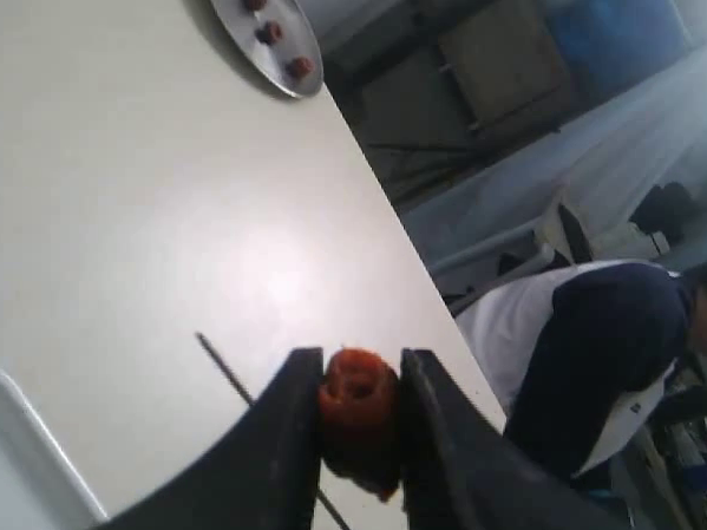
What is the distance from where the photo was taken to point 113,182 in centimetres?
42.4

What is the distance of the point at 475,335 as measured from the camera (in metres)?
1.204

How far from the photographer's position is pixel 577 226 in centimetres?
185.9

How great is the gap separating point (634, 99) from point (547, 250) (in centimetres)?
104.9

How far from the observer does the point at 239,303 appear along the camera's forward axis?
48.3cm

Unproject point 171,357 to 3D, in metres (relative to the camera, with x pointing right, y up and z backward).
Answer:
(-0.126, -0.063, -0.409)

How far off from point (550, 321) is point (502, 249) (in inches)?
32.92

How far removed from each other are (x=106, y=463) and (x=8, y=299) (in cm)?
10.9

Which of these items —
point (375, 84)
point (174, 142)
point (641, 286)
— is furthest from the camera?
point (375, 84)

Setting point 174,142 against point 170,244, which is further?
point 174,142

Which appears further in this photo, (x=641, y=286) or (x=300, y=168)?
(x=641, y=286)

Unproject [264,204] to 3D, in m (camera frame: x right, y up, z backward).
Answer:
(-0.087, 0.059, -0.566)

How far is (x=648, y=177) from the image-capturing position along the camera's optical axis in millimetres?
2064

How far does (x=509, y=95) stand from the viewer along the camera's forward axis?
3.432 meters

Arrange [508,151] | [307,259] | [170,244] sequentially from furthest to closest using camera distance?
1. [508,151]
2. [307,259]
3. [170,244]

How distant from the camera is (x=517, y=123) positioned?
136.28 inches

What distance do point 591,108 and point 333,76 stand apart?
1.147 meters

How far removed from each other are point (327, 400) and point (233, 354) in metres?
0.363

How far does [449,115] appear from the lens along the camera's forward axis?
350.9cm

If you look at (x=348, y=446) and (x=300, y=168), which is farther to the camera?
(x=300, y=168)

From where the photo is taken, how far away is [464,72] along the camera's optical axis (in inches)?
136.71

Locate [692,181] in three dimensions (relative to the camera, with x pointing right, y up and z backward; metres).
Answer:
(1.933, 0.480, -3.307)

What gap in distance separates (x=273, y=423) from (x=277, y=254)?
469 mm
